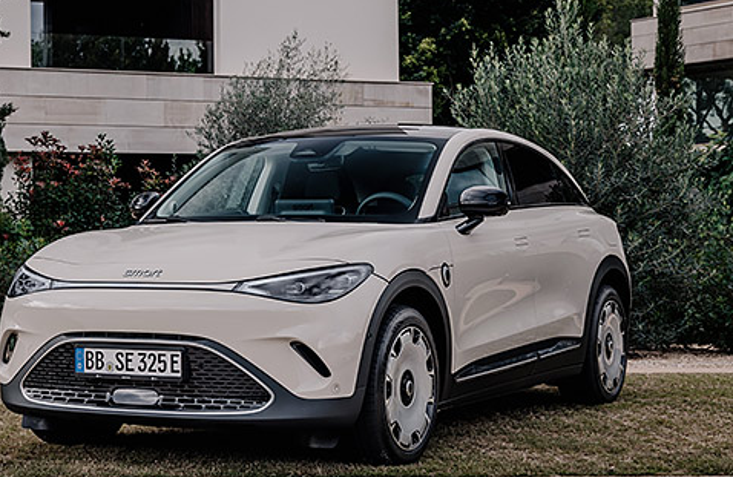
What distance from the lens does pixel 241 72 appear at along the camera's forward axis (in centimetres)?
2492

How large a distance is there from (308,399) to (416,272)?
96cm

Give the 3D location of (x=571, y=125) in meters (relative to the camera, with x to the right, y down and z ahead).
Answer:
(1.92, -1.06, 12.80)

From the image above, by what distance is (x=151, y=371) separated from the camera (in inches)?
242

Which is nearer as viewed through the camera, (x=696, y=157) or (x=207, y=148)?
(x=696, y=157)

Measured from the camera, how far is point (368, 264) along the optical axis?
20.9ft

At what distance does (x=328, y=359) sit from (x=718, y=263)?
8.68 meters

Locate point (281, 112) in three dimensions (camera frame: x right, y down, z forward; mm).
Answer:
(-1048, -1548, 16708)

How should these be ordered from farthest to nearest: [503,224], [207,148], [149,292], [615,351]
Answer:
[207,148]
[615,351]
[503,224]
[149,292]

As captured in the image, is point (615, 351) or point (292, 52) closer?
point (615, 351)

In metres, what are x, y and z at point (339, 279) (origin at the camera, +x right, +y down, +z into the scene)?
(-0.12, 0.19, 6.22)

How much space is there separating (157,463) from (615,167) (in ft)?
24.1

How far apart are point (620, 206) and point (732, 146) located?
4820 millimetres

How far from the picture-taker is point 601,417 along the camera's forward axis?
8.31m

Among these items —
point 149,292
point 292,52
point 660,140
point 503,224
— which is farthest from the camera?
point 292,52

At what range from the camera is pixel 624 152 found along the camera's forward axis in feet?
42.6

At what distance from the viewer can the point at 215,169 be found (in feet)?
26.4

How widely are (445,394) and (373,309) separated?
36.6 inches

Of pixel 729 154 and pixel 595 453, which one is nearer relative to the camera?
pixel 595 453

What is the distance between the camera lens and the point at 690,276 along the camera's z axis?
13077 mm

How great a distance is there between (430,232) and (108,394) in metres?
1.84

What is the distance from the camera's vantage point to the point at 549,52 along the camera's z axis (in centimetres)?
1357

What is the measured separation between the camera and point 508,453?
6969 millimetres
